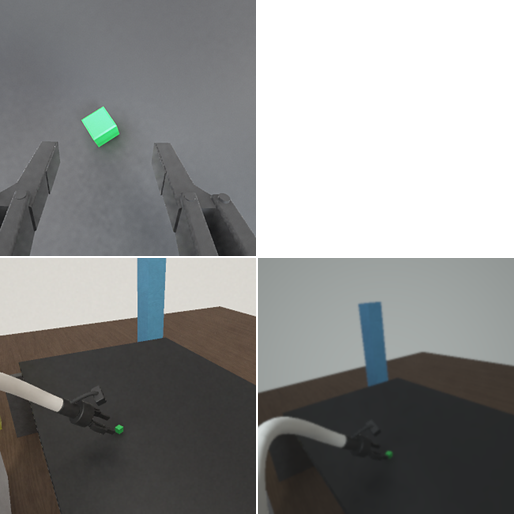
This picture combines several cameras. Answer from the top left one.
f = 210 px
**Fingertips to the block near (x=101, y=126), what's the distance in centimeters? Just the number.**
3.9

